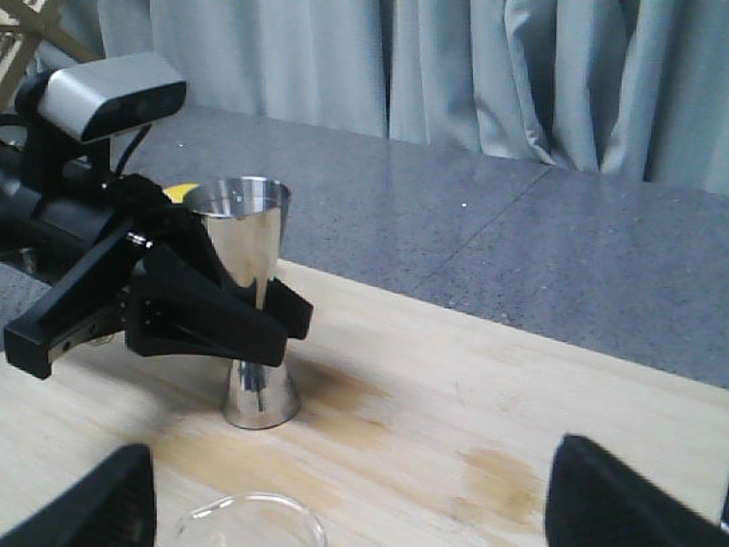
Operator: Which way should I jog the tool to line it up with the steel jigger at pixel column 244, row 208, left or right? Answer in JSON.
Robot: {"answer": "left"}
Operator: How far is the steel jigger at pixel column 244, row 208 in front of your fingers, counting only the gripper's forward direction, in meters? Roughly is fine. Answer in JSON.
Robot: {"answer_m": 0.20}
